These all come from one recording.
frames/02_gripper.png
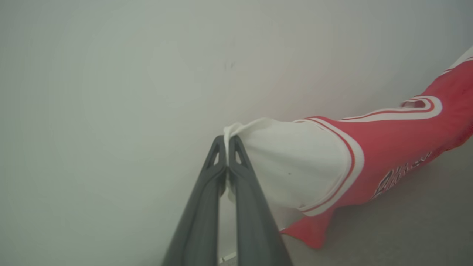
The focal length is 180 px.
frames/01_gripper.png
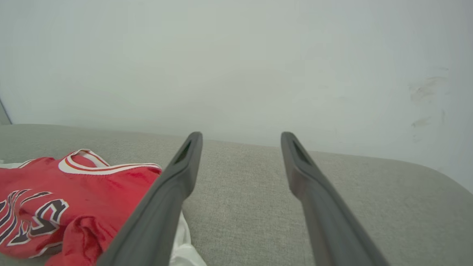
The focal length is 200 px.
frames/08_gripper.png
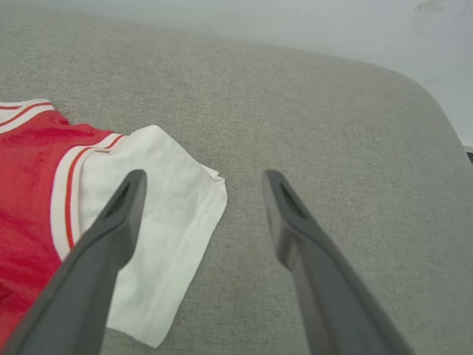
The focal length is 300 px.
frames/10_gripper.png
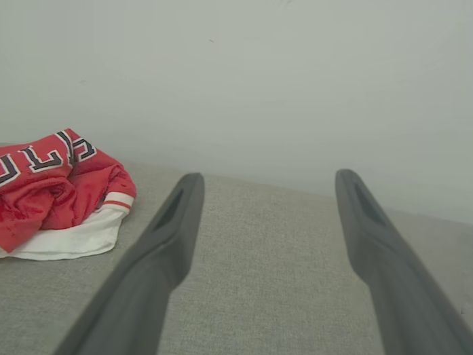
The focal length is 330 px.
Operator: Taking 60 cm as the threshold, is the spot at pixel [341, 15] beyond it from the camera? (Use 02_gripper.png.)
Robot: no
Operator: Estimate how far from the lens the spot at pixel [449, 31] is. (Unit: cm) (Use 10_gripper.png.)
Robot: 50.4 cm, roughly.
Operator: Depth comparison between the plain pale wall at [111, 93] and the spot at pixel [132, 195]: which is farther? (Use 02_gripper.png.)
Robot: The farther one is the spot at pixel [132, 195].
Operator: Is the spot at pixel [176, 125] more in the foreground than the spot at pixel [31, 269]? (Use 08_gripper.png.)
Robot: no
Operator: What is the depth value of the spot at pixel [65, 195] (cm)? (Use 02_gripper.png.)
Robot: 30.7 cm.
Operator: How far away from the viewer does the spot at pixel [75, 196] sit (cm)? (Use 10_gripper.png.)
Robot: The depth is 34.5 cm.
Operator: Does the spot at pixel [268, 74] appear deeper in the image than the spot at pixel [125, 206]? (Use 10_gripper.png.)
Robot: yes
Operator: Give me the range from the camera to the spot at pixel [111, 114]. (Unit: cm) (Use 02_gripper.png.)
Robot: I'd estimate 28.1 cm.
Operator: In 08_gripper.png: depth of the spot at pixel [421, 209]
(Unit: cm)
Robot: The spot at pixel [421, 209] sits about 28.3 cm away.
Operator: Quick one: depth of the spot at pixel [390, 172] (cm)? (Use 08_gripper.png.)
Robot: I'd estimate 29.8 cm.
